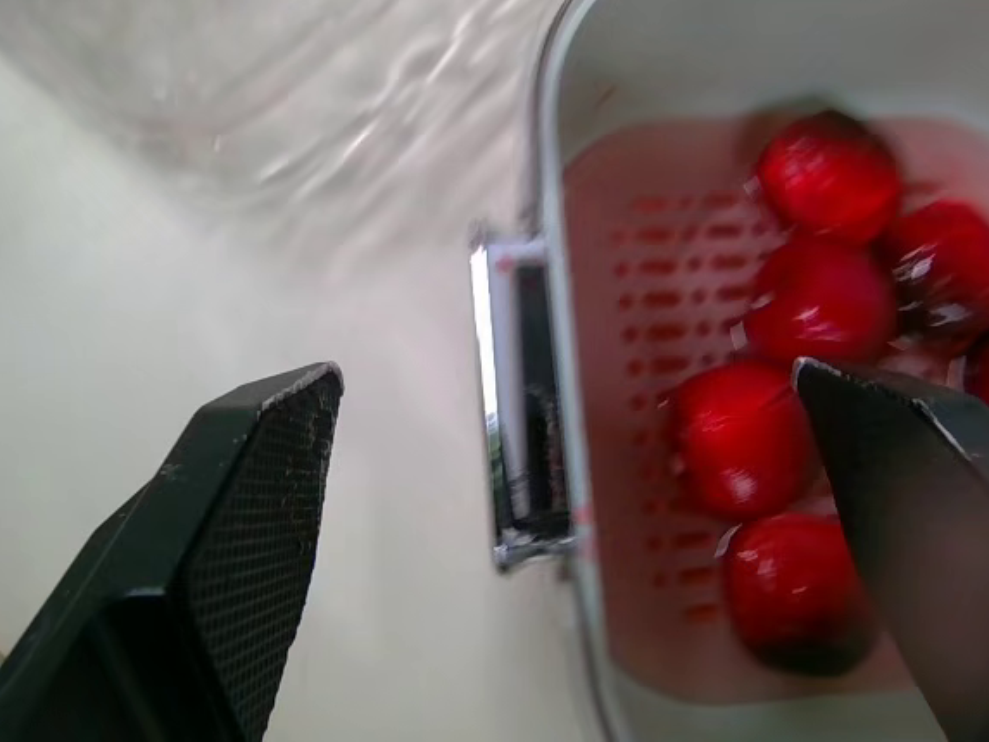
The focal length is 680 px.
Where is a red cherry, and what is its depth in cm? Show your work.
Position in the image: (829, 176)
Edges: (778, 135), (887, 222)
Apparent size = sqrt((887 - 778)^2 + (222 - 135)^2) = 139 px
True size ≈ 3.0 cm
Depth = focal length * true size / apparent size = 680 * 3.0 / 139 = 14.7 cm
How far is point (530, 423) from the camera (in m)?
0.089
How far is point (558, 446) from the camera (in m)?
0.089
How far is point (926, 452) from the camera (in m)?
0.071
